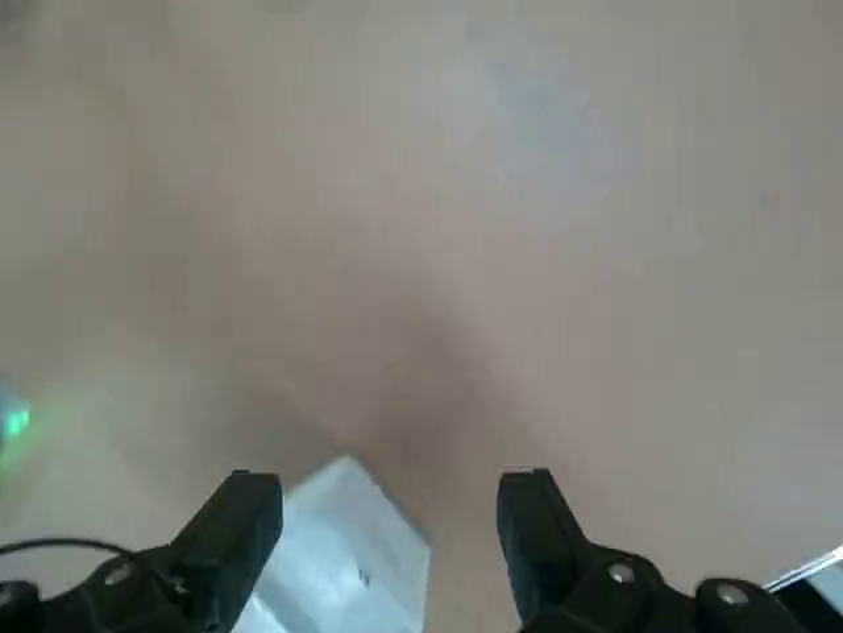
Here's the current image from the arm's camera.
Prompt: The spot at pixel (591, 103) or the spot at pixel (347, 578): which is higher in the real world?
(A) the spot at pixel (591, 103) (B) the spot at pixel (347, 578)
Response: (B)

